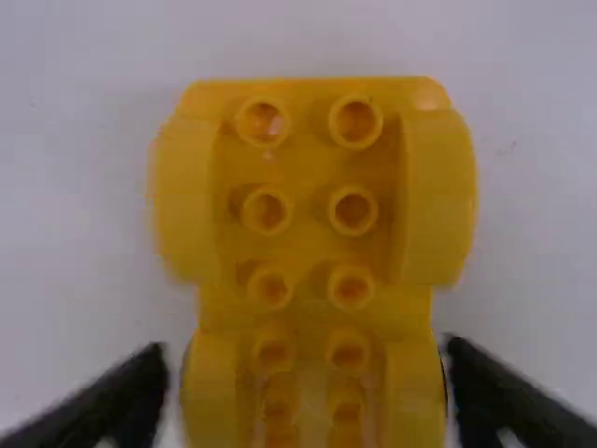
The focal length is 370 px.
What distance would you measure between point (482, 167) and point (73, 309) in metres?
0.135

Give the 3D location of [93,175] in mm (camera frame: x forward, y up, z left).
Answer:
(107, 16, 63)

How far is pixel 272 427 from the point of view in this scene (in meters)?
0.085

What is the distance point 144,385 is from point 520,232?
104 mm

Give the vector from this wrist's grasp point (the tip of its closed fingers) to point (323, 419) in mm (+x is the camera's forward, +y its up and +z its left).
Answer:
(-9, -11, -3)

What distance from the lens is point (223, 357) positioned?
0.081m

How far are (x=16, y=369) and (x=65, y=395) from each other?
20 mm

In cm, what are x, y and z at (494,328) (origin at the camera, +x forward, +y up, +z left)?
(11.1, -3.1, -5.8)

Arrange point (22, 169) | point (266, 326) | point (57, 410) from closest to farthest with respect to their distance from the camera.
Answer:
1. point (57, 410)
2. point (266, 326)
3. point (22, 169)

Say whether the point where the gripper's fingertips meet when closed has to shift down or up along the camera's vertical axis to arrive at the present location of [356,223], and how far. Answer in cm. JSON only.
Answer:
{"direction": "up", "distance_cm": 3.5}

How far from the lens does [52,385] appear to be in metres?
0.133

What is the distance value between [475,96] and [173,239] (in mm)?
80

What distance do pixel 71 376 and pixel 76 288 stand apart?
0.037 m

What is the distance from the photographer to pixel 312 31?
9.1 cm

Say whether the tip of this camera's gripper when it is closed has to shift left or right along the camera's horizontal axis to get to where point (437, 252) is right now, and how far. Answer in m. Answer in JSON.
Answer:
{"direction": "right", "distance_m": 0.024}

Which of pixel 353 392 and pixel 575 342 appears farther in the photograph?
pixel 575 342

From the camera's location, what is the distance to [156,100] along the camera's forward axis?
9.9 centimetres

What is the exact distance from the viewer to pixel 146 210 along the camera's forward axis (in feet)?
0.357

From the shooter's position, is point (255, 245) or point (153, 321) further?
point (153, 321)

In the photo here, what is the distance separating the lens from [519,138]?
94 millimetres

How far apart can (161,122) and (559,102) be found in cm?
10.4

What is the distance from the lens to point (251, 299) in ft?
0.261

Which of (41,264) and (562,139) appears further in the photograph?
(41,264)

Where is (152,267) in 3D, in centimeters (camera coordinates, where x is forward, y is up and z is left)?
(11.4, -1.3, 4.9)

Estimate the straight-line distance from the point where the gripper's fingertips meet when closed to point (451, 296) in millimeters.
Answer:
47

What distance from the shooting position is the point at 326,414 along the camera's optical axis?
3.38 inches

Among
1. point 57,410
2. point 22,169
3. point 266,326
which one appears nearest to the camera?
point 57,410
